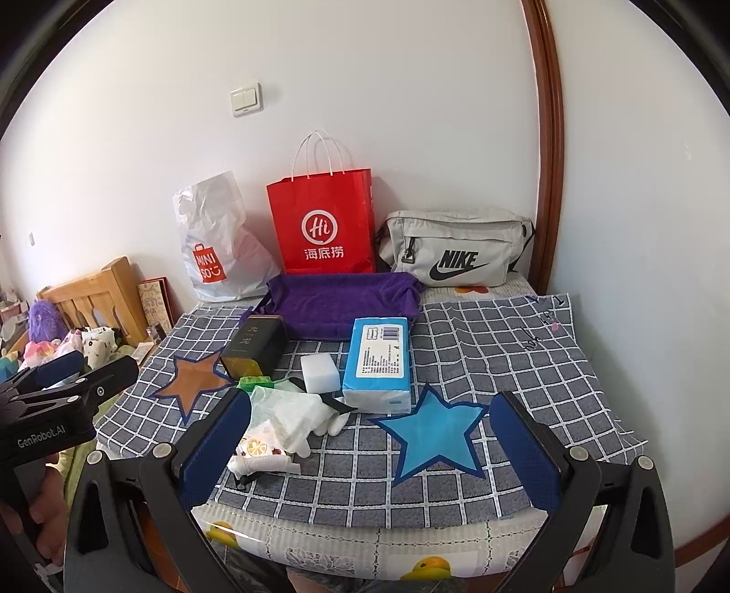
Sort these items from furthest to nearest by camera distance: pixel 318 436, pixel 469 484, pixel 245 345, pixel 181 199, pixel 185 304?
pixel 185 304 → pixel 181 199 → pixel 245 345 → pixel 318 436 → pixel 469 484

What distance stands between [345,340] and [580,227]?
24.69 inches

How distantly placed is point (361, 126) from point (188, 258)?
22.00 inches

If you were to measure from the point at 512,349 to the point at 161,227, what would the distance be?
108.0cm

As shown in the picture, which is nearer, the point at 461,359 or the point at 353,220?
the point at 461,359

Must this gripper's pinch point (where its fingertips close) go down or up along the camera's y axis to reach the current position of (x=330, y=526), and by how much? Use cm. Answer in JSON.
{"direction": "down", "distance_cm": 20.9}

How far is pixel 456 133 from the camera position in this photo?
1.948 ft

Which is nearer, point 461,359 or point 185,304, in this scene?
point 461,359

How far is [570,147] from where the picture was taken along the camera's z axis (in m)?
0.49

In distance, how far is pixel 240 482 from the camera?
0.28 m

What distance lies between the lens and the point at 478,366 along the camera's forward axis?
42.9 cm

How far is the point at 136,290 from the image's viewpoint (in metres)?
0.83

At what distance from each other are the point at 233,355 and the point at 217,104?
2.284 ft

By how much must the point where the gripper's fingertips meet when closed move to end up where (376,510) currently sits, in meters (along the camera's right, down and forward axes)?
(0.005, 0.188, 0.128)

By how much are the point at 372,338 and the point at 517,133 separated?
664 millimetres

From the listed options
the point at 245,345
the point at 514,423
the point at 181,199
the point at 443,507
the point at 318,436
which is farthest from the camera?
the point at 181,199

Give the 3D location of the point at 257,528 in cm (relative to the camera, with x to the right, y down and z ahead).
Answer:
(-13.4, 25.9, 23.9)

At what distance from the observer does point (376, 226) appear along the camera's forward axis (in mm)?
733

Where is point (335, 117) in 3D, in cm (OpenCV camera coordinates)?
(-8.8, -48.7, 58.4)

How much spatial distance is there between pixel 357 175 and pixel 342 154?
0.14 meters

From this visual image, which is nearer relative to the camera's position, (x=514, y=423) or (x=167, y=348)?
(x=514, y=423)

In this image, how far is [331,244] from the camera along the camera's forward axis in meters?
0.65

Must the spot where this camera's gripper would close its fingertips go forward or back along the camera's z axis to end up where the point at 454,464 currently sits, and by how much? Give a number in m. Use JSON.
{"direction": "forward", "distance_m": 0.170}

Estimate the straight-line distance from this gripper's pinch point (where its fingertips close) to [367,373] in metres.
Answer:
0.25

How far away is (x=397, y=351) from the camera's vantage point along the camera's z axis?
15.95 inches

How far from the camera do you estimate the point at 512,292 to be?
2.067ft

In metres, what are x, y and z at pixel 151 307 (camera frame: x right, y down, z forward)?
(-0.863, -0.011, 0.860)
